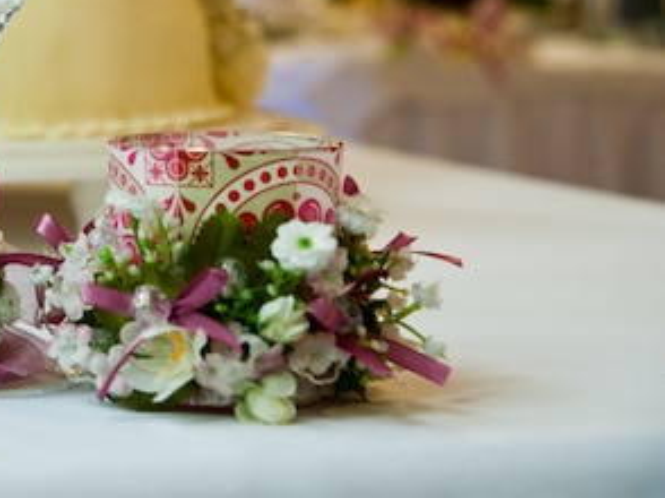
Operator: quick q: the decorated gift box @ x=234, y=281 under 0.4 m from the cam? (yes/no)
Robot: No
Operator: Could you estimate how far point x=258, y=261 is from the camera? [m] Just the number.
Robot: 1.017
